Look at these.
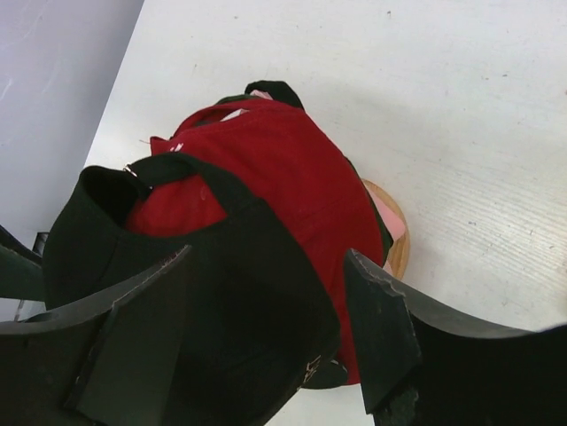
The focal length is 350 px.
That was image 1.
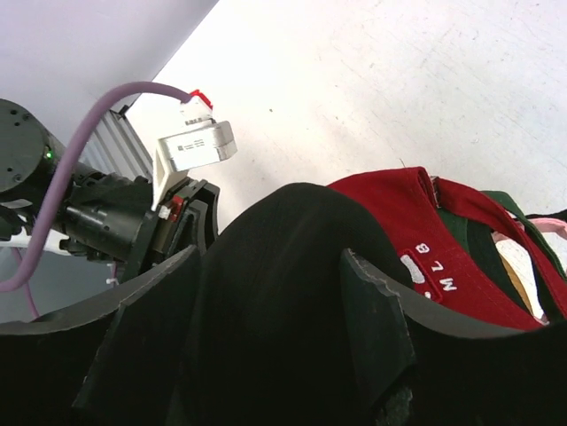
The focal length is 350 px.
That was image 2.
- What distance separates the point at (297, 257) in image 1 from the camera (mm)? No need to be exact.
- It's about 177 millimeters away.
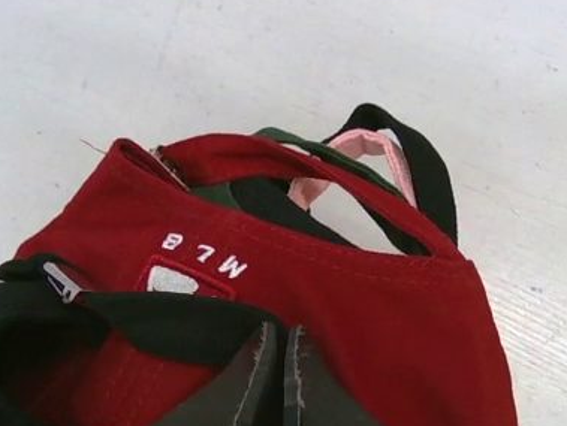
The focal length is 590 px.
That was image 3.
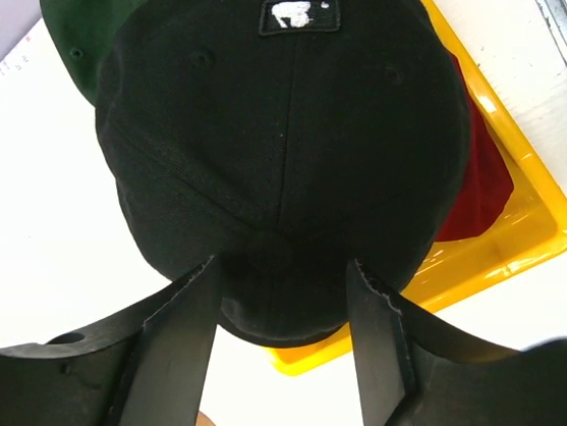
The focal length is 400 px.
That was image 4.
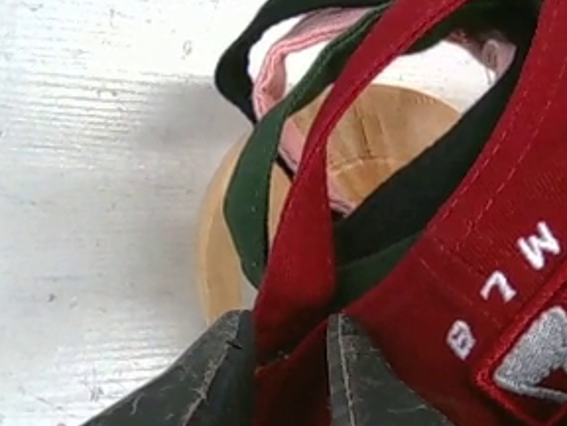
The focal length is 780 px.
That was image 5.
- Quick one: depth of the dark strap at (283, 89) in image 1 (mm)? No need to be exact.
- 240 millimeters, roughly.
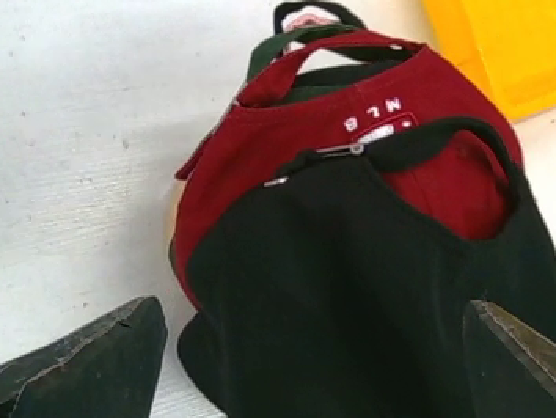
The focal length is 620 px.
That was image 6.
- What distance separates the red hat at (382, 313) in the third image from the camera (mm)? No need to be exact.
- The red hat at (382, 313) in the third image sits about 153 millimeters away.
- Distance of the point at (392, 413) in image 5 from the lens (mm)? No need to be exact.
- 92 millimeters.
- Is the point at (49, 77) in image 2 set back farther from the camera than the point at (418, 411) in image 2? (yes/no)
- Yes.
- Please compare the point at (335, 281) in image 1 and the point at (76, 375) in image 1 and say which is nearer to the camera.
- The nearer one is the point at (76, 375) in image 1.
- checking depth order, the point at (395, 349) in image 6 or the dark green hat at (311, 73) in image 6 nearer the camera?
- The point at (395, 349) in image 6 is closer.
